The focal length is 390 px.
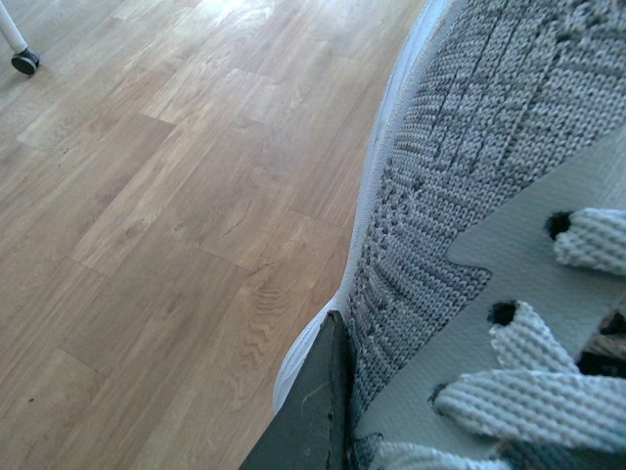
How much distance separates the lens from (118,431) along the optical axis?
547 mm

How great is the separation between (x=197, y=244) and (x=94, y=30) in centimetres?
82.5

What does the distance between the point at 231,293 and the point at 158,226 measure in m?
0.203

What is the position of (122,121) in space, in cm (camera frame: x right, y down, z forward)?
(-42.7, -26.6, 87.2)

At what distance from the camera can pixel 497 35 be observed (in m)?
0.072

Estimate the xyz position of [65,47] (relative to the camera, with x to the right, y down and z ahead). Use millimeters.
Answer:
(-677, -526, 1057)

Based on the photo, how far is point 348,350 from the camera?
8.2 cm

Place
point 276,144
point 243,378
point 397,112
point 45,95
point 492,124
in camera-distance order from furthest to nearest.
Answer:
point 45,95 > point 276,144 > point 243,378 > point 397,112 > point 492,124

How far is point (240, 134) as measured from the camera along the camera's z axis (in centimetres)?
80.4

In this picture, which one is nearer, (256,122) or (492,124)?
(492,124)

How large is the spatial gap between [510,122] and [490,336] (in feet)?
0.116

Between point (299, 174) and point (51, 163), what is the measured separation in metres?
0.550

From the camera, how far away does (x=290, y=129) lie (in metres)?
0.793

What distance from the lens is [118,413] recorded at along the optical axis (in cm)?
55.7

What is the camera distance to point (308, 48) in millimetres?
925

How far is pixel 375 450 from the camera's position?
0.215 ft

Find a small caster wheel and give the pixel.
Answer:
(23, 61)

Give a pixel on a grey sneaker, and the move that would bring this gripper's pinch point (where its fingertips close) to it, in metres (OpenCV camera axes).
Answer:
[469, 175], offset (0.018, -0.033, -0.034)

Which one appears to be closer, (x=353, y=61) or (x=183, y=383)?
(x=183, y=383)
